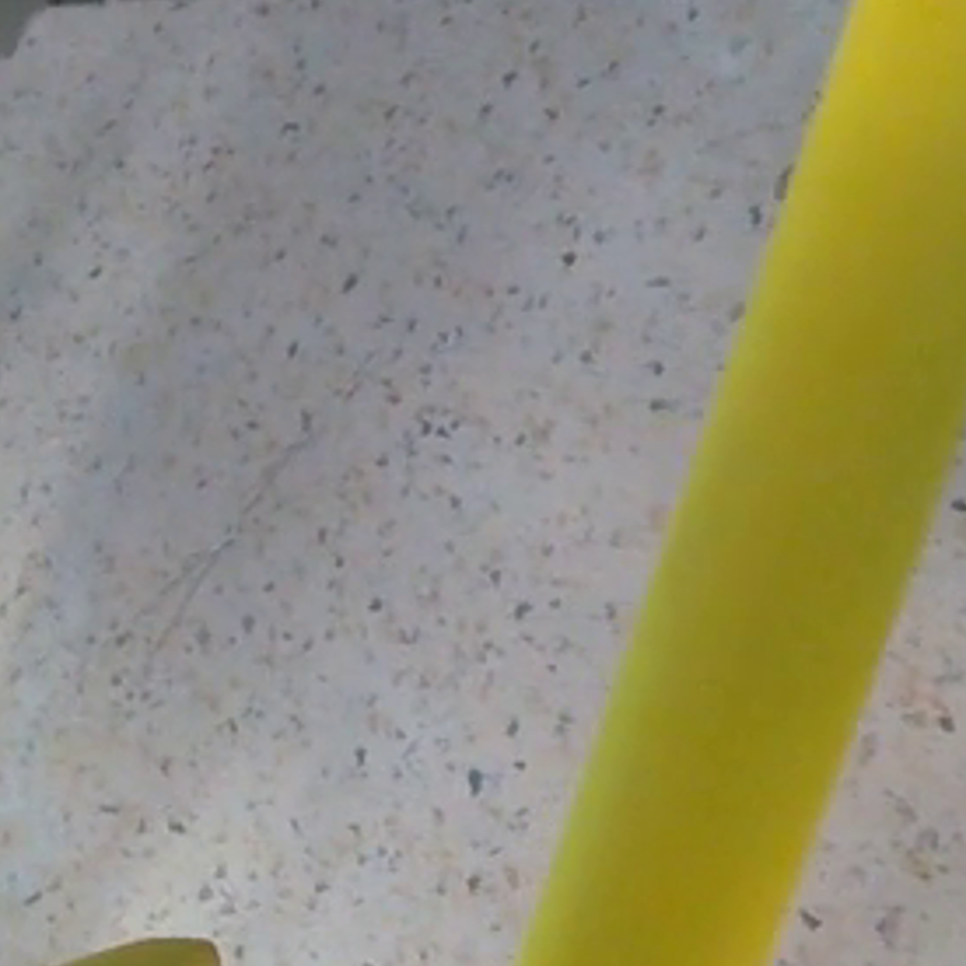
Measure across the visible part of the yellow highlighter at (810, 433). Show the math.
Physical size ≈ 1.6 cm
Edges: (716, 400), (947, 482)
Size in pixels = √((947 - 716)² + (482 - 400)²) = 245 px
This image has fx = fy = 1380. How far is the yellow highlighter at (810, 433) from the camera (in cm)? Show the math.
Depth = focal length × physical size / size in pixels = 1380 × 1.6 / 245 = 9.0 cm
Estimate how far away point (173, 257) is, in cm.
29.9
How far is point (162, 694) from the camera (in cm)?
28.0
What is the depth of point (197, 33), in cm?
30.5
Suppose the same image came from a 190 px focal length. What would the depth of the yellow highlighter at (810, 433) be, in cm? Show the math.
Depth = focal length × physical size / size in pixels = 190 × 1.6 / 245 = 1.2 cm
